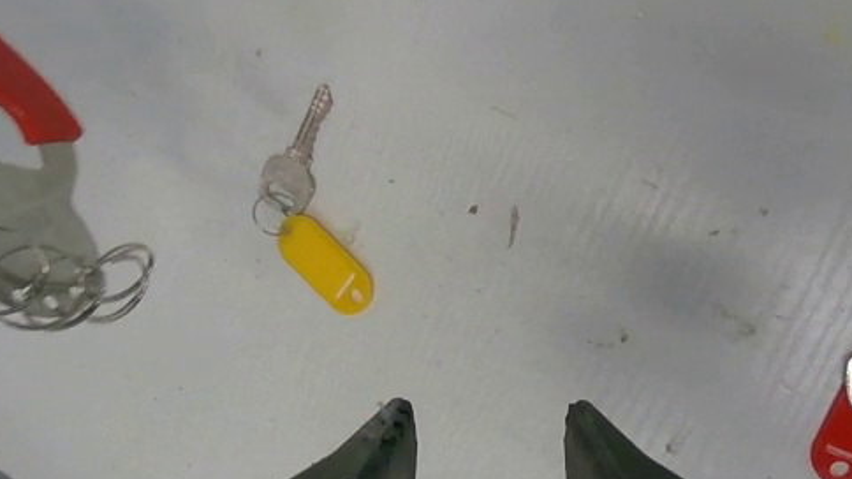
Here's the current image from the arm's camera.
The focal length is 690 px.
Operator: Looking from the bottom of the picture upward, is the yellow-tagged key located at (x=312, y=250) seen earlier than the red-tagged key located at (x=849, y=451)?
Robot: No
Operator: Tap the yellow-tagged key located at (x=312, y=250) on its side nearest the red-tagged key located at (x=849, y=451). Does it scoot right or left as the camera sees it?
Robot: Left
